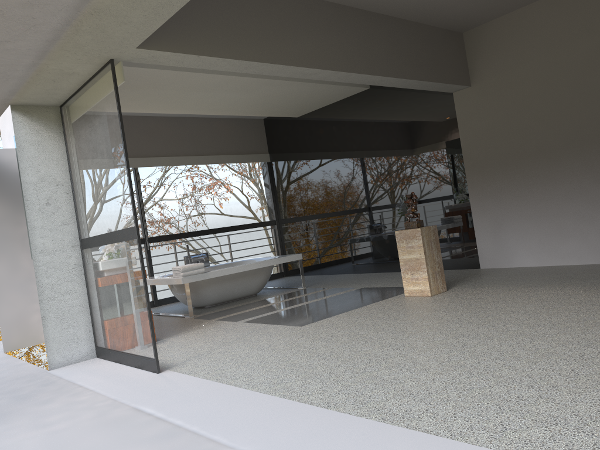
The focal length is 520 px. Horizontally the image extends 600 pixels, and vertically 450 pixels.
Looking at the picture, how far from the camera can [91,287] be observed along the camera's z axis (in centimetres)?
374

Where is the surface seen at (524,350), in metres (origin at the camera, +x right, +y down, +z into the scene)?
(1.29, 0.75, 2.98)

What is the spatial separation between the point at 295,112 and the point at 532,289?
16.7 ft

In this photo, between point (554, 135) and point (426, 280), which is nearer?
point (426, 280)

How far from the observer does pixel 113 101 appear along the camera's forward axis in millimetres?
4948

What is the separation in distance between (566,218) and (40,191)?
5.45 metres

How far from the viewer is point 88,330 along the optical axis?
469 cm

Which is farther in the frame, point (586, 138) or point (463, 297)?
point (586, 138)

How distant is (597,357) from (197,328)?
3.84 m

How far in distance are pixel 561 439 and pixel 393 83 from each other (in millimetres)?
4546

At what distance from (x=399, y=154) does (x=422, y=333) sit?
4166mm

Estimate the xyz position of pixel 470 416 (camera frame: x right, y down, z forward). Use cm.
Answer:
(72, 83, 219)

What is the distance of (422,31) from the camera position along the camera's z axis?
5.99 metres

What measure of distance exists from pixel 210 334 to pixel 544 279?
3352 millimetres

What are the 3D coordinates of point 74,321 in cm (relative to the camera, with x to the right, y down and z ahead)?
(-200, 91, 462)

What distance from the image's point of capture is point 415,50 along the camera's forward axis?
5.86 m

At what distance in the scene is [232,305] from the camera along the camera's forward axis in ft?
22.5

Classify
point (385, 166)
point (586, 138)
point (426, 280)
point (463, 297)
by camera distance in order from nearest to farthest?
point (463, 297) → point (426, 280) → point (586, 138) → point (385, 166)

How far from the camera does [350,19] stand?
5187 mm

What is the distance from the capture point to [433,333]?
146 inches

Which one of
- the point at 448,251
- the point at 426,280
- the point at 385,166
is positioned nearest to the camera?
the point at 426,280

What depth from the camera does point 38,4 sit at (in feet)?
9.33

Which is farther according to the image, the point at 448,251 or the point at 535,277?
the point at 448,251
